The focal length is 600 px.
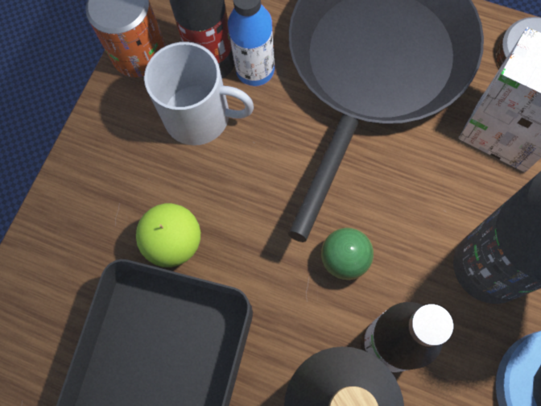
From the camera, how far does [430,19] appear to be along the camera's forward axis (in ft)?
2.599

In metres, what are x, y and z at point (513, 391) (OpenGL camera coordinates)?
(0.253, -0.196, -0.623)

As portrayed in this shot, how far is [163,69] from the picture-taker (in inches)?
27.97

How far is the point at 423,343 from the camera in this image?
1.499 ft

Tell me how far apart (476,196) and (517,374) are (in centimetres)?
21.1

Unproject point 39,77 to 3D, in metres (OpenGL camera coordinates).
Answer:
(-0.622, 0.338, -1.611)

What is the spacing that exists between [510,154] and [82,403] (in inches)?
22.44

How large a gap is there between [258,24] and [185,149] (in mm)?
184

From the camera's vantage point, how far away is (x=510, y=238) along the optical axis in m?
0.521

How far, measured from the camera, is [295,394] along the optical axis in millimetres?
428

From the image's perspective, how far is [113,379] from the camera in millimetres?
672

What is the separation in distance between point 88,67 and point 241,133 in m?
1.009

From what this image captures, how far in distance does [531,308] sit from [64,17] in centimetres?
146.2

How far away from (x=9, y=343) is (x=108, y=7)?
15.94 inches

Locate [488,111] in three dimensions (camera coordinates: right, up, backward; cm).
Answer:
(24.0, 10.1, -65.8)

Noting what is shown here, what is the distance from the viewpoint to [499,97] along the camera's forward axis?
625 mm

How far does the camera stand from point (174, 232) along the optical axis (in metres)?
0.655

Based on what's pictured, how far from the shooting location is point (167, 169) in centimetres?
74.7
